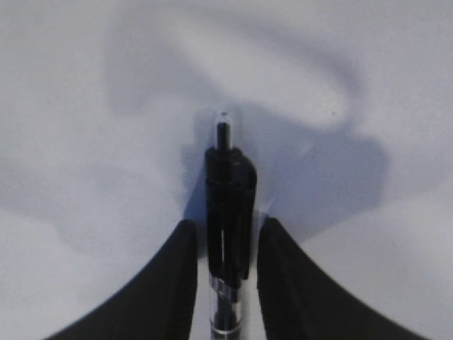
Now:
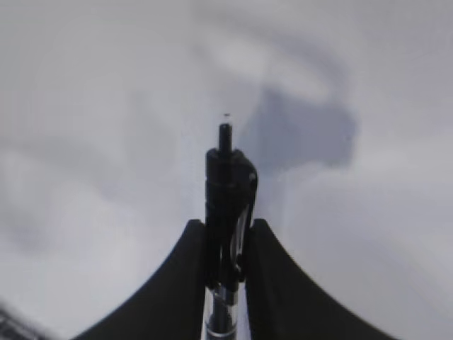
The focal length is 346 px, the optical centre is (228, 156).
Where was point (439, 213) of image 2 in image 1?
[425, 186]
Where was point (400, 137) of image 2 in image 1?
[373, 92]
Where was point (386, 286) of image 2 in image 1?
[364, 276]
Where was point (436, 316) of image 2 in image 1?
[423, 306]
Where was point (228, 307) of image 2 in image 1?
moved
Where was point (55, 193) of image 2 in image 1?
out of view
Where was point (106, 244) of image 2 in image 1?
[18, 247]
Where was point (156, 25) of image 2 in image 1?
out of view
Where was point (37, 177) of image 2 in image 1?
out of view
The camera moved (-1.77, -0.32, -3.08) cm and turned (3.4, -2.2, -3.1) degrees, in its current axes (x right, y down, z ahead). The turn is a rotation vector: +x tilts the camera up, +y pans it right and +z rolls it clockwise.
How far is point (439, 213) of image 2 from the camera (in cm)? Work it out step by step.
Match in image 1: (425, 186)
Lens distortion: small
Corrected for the turn = (425, 186) rotated by (-3.4, 2.2, 3.1) degrees = (442, 219)
Parallax in y = 219 − 213 = 6 px, too small to triangulate
Depth ≈ 14.0 cm
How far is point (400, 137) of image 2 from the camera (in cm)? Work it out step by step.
Match in image 1: (373, 92)
Lens distortion: small
Corrected for the turn = (373, 92) rotated by (-3.4, 2.2, 3.1) degrees = (390, 120)
Parallax in y = 120 − 137 = -17 px
Pixels from centre = 120 − 156 = -36 px
Depth = (focal length × move down − pixels from centre × move ahead) ÷ parallax = (346 × (-0.32) − (-36) × (-3.08)) ÷ (-17) = (-110.72 − 110.88) ÷ (-17) = -221.6 ÷ (-17) = 13.0 cm
